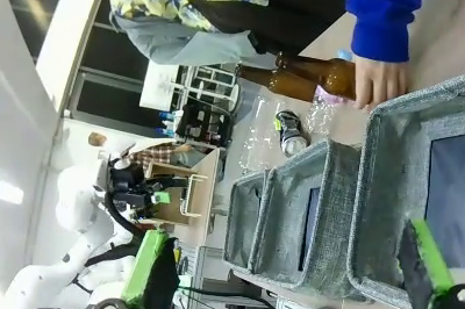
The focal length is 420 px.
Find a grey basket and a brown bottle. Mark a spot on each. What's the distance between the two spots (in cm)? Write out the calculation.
Grey basket: at (327, 165), depth ≈ 57.2 cm
Brown bottle: at (280, 83), depth ≈ 85.7 cm
Offset across the image ≈ 15.1 cm
Depth offset = 85.7 - 57.2 = 28.5 cm
Straight-line distance = √(offset across the image² + depth offset²) = √(15.1² + 28.5²) = 32.3 cm
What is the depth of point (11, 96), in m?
3.65
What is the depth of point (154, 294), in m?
0.11
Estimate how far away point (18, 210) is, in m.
4.19
